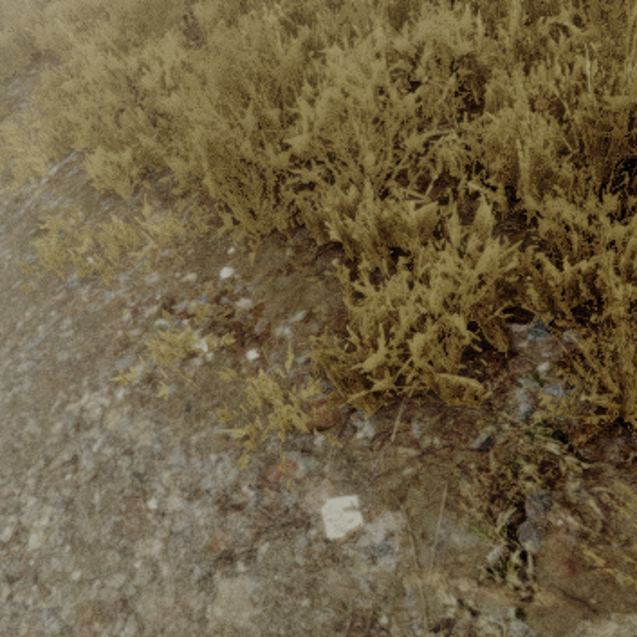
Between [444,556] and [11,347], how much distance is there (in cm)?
258

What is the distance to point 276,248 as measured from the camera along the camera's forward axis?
2929 millimetres

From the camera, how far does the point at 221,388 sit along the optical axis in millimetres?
2458

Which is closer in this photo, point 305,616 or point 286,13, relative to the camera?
point 305,616

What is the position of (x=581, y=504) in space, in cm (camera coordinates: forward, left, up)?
(178, -76, -55)

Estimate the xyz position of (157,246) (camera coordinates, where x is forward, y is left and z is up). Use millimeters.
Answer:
(3221, 926, 407)

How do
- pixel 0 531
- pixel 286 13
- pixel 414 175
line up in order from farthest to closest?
pixel 286 13 > pixel 414 175 > pixel 0 531

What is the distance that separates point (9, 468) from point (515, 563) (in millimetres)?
2177

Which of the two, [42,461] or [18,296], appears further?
[18,296]

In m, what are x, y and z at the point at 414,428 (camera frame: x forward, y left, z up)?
(2.09, -0.33, -0.39)

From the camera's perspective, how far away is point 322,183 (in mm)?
2783

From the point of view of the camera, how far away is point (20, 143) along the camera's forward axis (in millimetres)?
4695

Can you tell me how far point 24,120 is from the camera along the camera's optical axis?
200 inches

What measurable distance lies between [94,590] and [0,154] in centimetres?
411

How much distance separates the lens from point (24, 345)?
121 inches

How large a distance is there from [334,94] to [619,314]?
1.58 metres

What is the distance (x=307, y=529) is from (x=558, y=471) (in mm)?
810

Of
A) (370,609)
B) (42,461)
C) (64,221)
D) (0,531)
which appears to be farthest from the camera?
(64,221)

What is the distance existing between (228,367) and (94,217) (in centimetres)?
183

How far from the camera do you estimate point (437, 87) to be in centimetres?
309

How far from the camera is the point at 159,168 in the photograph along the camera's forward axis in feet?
12.4

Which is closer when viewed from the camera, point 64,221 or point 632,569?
point 632,569

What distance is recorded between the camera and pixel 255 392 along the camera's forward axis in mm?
2269
